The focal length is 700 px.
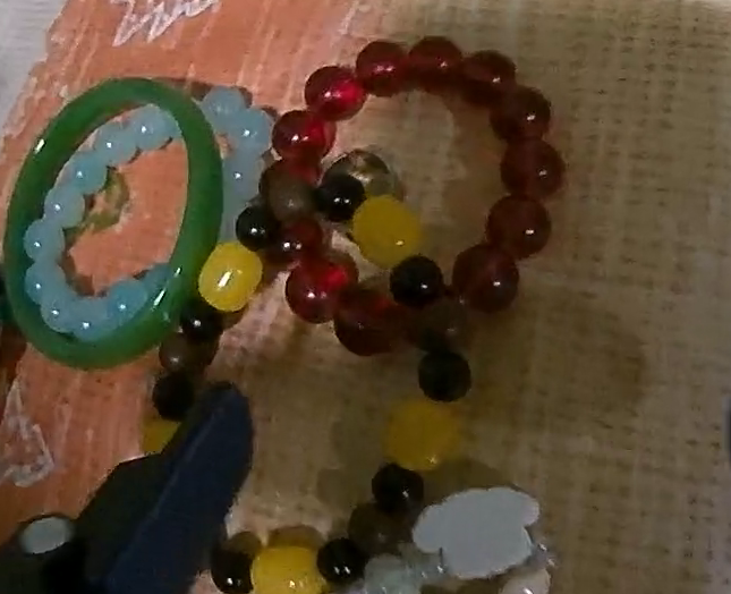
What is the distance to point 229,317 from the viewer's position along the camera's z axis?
0.156 meters

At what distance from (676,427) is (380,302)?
6.4 cm

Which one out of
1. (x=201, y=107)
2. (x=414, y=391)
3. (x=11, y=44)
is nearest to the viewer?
(x=414, y=391)

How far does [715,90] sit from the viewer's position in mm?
138

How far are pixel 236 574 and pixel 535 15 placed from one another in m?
0.146

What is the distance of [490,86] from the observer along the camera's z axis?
150 mm

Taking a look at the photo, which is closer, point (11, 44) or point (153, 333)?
point (153, 333)

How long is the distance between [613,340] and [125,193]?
0.125m

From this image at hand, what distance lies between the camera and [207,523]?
0.323ft

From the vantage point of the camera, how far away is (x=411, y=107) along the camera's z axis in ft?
0.521

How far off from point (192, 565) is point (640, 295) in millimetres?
97

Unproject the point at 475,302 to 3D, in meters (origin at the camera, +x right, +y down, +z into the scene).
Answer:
(0.022, 0.001, 0.139)

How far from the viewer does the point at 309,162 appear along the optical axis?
15.7cm

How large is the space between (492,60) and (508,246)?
44mm

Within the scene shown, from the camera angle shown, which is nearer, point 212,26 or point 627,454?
point 627,454

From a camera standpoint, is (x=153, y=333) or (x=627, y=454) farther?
(x=153, y=333)

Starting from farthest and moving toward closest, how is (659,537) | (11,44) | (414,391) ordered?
1. (11,44)
2. (414,391)
3. (659,537)

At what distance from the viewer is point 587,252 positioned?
0.452ft

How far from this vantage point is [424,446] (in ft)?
0.416

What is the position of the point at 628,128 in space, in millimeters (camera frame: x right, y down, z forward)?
(57, -37, 142)

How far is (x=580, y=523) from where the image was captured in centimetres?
12.3

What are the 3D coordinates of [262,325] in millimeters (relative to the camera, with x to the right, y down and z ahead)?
(-23, 7, 153)
